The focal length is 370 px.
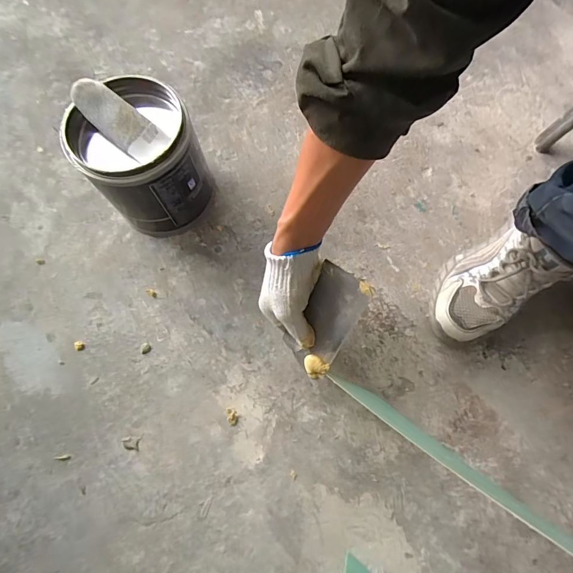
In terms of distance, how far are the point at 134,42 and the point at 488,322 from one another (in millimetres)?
778

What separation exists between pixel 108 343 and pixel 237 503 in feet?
0.93

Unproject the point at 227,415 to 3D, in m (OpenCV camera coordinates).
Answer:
(-0.080, 0.176, 0.510)

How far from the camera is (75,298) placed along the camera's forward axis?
1.842 feet

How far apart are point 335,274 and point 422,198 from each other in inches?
10.18

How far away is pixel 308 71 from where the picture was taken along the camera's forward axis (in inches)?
12.17

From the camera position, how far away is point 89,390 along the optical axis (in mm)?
525

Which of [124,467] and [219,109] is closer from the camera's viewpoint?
[124,467]

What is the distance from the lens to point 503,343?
53.5 cm

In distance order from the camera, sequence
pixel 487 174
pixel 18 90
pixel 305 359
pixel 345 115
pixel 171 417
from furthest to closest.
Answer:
1. pixel 18 90
2. pixel 487 174
3. pixel 171 417
4. pixel 305 359
5. pixel 345 115

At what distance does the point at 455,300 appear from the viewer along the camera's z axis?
1.674ft

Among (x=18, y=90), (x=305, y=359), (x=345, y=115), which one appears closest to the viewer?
(x=345, y=115)

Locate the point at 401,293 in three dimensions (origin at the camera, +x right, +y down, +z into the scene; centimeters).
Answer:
(17.3, 1.0, 55.9)

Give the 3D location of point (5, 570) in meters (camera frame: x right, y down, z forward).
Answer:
(-0.342, 0.347, 0.465)

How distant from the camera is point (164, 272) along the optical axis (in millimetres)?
574

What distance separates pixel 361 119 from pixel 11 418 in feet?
1.89

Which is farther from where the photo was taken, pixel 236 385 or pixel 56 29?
pixel 56 29

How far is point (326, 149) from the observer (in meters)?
0.34

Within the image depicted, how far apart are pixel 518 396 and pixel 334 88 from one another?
1.549 feet

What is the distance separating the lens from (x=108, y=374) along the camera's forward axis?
1.743 ft

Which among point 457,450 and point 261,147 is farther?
point 261,147

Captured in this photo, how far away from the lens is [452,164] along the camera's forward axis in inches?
24.71

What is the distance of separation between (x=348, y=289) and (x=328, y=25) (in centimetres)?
55.1
